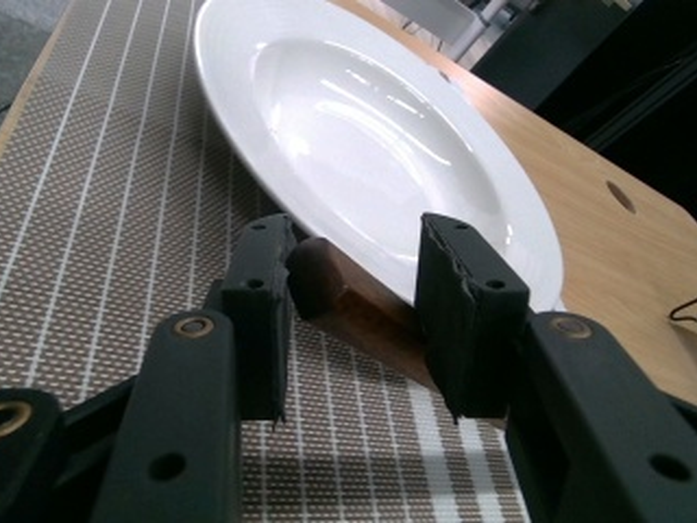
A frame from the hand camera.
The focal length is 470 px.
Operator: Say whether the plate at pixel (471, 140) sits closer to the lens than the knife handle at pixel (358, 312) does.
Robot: no
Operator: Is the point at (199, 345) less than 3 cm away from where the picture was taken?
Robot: no
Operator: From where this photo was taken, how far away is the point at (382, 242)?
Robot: 22.0 cm
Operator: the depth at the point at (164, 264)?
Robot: 15.4 cm
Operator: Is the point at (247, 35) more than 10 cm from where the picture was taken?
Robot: yes
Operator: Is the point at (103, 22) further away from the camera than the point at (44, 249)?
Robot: yes
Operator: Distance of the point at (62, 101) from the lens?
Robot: 16.6 cm
